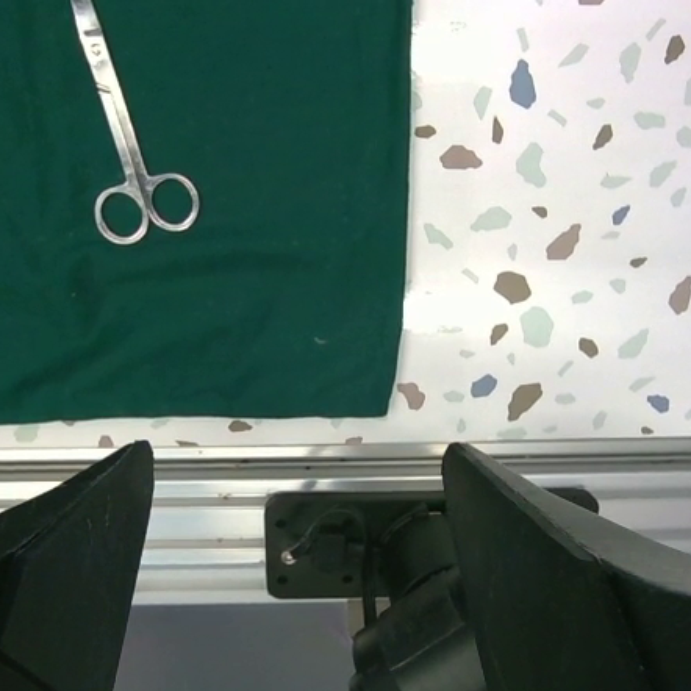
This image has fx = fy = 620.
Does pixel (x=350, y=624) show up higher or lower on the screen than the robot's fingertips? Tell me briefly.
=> In the image, pixel (x=350, y=624) appears lower than the robot's fingertips.
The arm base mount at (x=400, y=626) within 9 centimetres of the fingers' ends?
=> no
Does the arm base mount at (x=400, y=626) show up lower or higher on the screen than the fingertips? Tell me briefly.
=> In the image, the arm base mount at (x=400, y=626) appears lower than the fingertips.
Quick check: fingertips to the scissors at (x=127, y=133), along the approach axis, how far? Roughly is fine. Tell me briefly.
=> 20 centimetres forward.
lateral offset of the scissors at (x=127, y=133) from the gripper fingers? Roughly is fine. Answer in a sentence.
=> My estimate is 9 centimetres to the left.
